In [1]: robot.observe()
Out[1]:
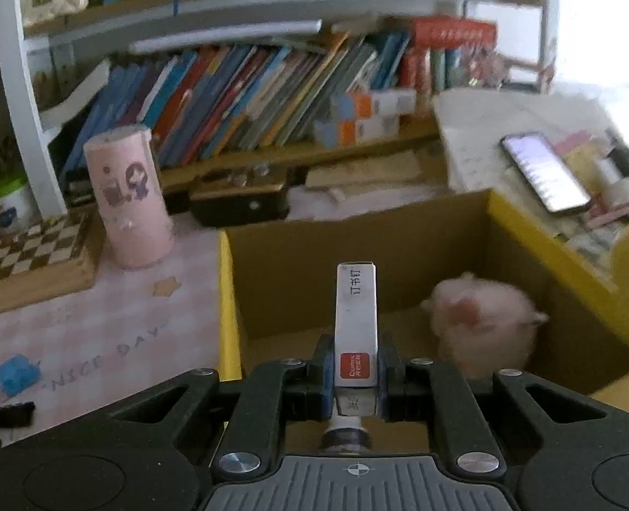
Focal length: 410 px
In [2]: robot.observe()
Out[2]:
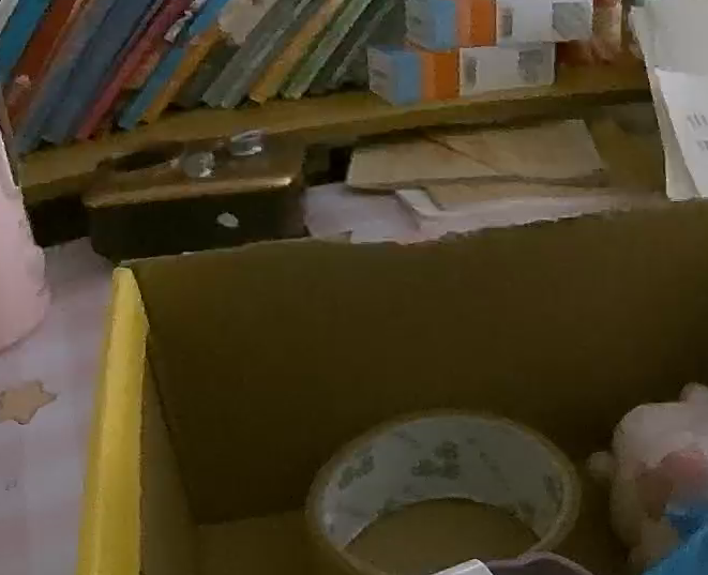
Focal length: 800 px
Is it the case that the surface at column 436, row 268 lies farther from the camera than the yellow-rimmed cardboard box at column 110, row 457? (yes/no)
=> Yes
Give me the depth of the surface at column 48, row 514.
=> 31.0 cm
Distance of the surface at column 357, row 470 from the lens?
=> 27.0 cm
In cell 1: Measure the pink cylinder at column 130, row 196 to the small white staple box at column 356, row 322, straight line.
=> 38.4 cm
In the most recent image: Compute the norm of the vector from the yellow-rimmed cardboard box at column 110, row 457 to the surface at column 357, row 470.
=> 11.8 cm
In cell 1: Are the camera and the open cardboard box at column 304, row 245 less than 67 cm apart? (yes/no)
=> Yes
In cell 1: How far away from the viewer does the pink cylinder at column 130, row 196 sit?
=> 43.1 cm
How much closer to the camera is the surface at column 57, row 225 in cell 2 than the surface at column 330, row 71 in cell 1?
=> 11.1 cm
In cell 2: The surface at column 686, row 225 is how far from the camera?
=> 26.2 cm
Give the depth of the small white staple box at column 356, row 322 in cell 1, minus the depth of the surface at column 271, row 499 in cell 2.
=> -15.8 cm
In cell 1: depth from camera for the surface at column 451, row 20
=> 68.9 cm
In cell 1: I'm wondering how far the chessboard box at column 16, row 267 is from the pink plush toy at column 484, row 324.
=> 53.1 cm
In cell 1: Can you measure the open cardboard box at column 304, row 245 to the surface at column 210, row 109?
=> 41.1 cm
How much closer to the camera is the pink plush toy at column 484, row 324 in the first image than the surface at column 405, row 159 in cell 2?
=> 32.4 cm
